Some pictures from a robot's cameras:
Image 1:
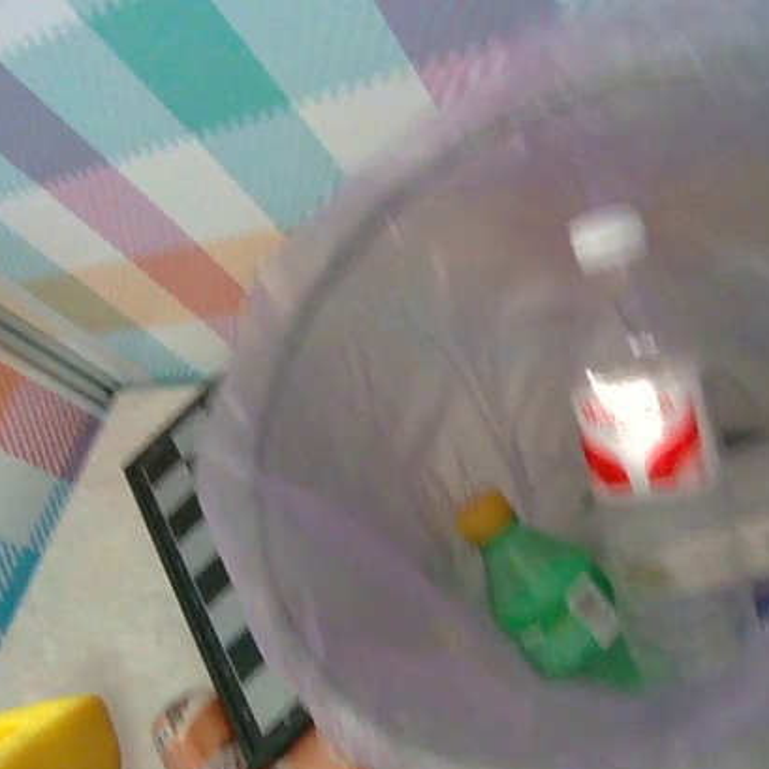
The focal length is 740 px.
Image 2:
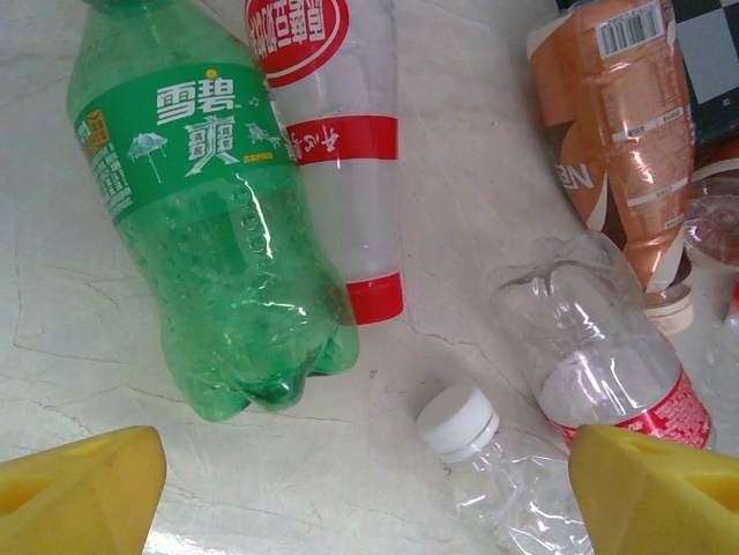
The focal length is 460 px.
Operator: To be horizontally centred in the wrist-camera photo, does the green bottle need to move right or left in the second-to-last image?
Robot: left
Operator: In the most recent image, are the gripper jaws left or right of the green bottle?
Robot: right
